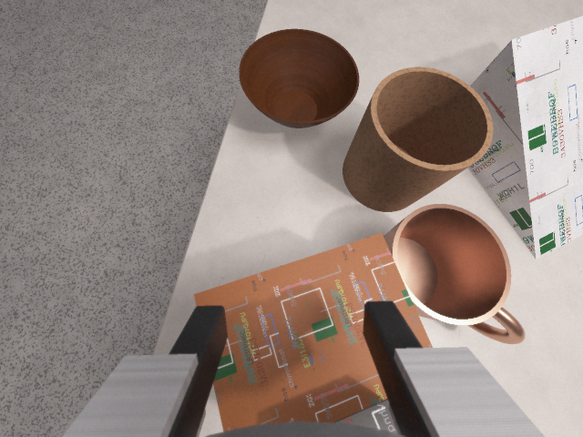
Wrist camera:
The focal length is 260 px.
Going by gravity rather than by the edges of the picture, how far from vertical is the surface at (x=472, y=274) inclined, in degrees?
4°
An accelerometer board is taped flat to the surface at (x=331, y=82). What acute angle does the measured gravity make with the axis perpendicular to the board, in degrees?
55°
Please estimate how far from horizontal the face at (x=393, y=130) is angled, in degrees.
88°
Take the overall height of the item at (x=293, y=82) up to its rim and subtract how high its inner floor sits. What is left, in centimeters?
5 centimetres
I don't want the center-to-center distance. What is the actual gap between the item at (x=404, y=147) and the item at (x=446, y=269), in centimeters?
2 centimetres
